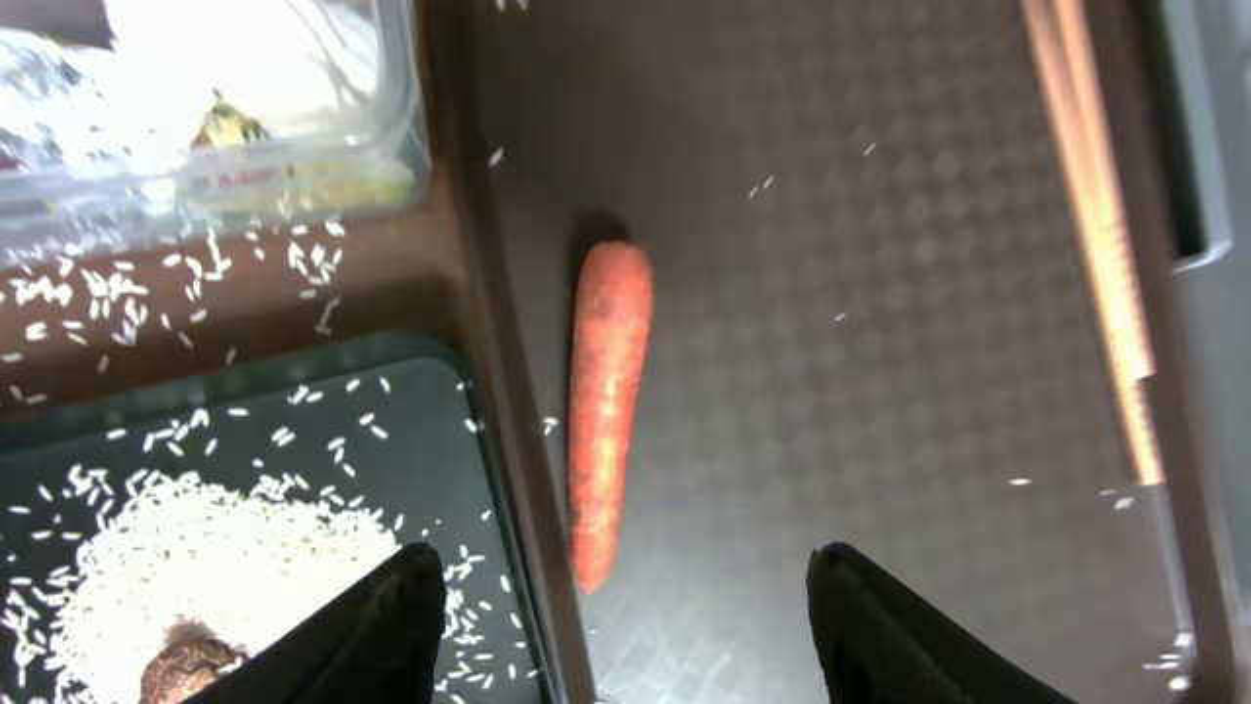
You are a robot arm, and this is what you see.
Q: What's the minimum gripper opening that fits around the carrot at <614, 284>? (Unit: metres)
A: 0.024 metres
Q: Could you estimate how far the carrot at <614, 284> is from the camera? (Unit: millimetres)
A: 232 millimetres
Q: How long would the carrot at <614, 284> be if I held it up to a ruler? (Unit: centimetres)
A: 13.5 centimetres
